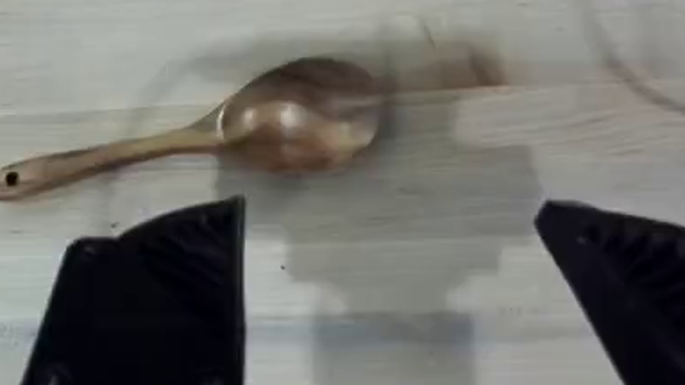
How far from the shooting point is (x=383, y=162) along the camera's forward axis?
0.415 meters

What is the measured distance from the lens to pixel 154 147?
1.292ft

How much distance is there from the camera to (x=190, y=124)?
408mm

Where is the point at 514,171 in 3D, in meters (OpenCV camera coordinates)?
(0.103, -0.014, 0.418)

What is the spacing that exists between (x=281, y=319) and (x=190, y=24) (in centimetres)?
19.8

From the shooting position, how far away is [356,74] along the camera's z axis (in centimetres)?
38.7

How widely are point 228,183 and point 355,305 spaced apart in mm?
112

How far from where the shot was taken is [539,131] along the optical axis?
41.6 centimetres

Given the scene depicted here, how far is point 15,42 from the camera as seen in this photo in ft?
1.305

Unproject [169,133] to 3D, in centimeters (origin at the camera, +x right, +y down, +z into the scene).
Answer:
(-10.8, -3.7, 39.6)

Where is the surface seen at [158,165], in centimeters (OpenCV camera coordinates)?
(-11.9, -1.7, 41.0)

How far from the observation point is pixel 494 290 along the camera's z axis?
426 mm

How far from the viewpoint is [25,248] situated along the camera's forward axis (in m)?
0.413

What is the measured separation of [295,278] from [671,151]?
238mm

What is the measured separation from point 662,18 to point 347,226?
222 mm

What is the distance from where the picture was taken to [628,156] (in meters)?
0.419

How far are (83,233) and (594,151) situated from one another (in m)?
0.325

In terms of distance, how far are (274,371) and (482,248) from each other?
0.154 meters
